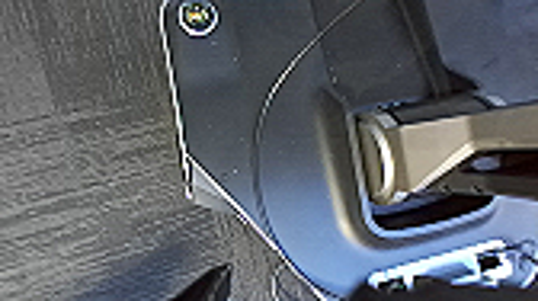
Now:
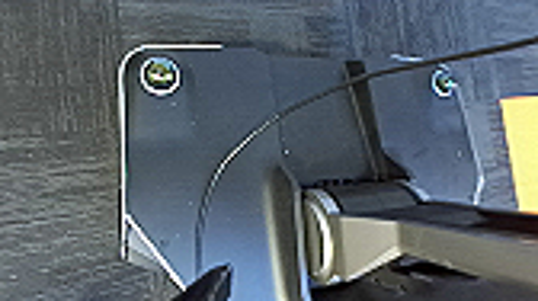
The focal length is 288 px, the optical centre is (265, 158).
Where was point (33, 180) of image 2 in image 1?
[104, 146]
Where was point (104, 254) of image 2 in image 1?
[173, 206]
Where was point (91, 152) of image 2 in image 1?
[147, 114]
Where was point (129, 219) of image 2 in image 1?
[189, 157]
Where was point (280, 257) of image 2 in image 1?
[338, 184]
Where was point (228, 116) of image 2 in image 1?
[270, 49]
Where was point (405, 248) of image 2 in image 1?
[478, 142]
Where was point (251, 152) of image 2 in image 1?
[296, 81]
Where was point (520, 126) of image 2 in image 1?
out of view
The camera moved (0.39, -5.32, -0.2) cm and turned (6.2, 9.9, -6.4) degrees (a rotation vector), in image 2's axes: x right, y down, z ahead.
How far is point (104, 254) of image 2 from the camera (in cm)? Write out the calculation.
Match in image 1: (173, 206)
Lens distortion: small
Corrected for the turn = (173, 206) rotated by (-6.2, -9.9, 6.4) degrees = (104, 229)
Disparity in y = 229 - 254 = -25 px
Pixels from centre = 229 - 158 = 71 px
Depth = (focal length × move down - pixels from centre × move ahead) / disparity = (288 × (-5.32) - 71 × (-0.2)) / (-25) = (-1532.16 - (-14.2)) / (-25) = -1517.96 / (-25) = 60.7 cm
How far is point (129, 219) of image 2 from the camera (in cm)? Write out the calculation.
Match in image 1: (189, 157)
Lens distortion: small
Corrected for the turn = (189, 157) rotated by (-6.2, -9.9, 6.4) degrees = (131, 177)
Disparity in y = 177 - 219 = -42 px
Pixels from centre = 177 - 158 = 19 px
Depth = (focal length × move down - pixels from centre × move ahead) / disparity = (288 × (-5.32) - 19 × (-0.2)) / (-42) = (-1532.16 - (-3.8)) / (-42) = -1528.36 / (-42) = 36.4 cm
